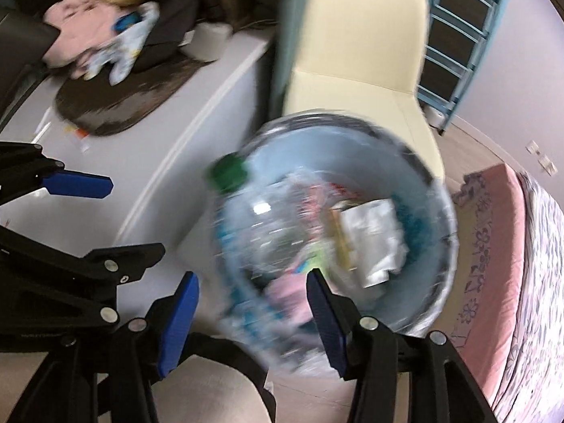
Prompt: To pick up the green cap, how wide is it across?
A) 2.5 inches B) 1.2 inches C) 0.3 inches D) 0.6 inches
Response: B

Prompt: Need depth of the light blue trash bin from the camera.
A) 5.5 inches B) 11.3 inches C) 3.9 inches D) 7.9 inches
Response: B

